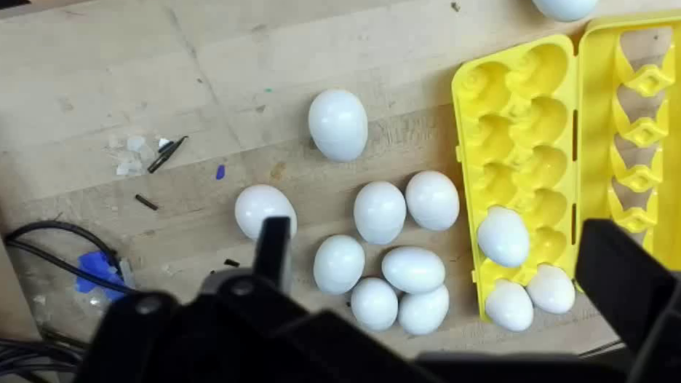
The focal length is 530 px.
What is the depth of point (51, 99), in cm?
38.8
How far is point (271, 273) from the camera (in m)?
0.125
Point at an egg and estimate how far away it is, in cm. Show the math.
Location: (551, 289)
Edge pixels: (533, 277), (573, 304)
Apparent size = sqrt((573 - 533)^2 + (304 - 277)^2) = 48 px
Actual size ≈ 4.6 cm
Distance from the camera = focal length * actual size / apparent size = 530 * 4.6 / 48 = 50.8 cm
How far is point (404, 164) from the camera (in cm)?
47.5
